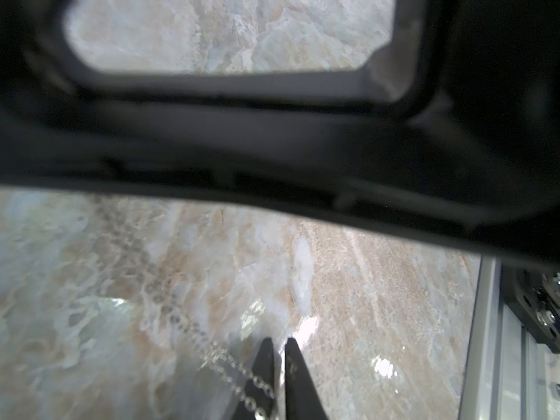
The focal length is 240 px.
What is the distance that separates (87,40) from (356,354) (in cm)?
19.3

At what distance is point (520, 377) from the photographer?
17.3 cm

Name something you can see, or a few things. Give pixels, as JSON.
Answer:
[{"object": "link chain", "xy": [226, 359]}]

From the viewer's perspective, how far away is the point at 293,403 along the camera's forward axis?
0.07 metres

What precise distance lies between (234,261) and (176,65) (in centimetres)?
10.6

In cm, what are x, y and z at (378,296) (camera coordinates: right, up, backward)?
(5.8, -4.8, -13.7)

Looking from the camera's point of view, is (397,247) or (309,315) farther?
(397,247)

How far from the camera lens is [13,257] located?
0.243 ft

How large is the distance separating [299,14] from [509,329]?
307 mm

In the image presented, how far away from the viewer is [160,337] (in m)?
0.08

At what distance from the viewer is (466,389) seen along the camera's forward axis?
0.14 m

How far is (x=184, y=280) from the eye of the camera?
94mm

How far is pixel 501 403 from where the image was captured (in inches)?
6.04

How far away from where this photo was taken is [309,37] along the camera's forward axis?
0.21m

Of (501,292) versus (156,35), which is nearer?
(156,35)

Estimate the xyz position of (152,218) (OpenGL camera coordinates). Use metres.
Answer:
(-0.052, -0.004, -0.097)

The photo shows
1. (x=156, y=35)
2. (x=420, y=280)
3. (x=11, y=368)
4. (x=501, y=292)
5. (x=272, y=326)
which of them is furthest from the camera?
(x=501, y=292)

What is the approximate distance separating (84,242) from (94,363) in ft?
0.12
